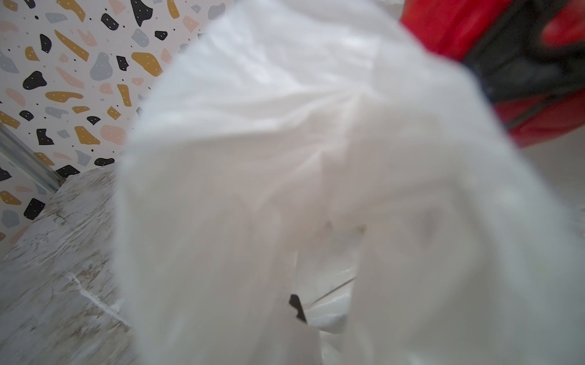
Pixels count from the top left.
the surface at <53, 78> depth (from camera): 45.5 centimeters
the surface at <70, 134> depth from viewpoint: 52.3 centimeters
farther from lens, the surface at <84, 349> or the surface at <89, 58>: the surface at <89, 58>
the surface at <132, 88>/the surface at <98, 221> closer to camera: the surface at <98, 221>
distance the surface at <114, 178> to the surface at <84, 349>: 38.7 centimeters
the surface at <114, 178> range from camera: 50.6 centimeters
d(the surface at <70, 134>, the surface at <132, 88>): 19.9 centimeters
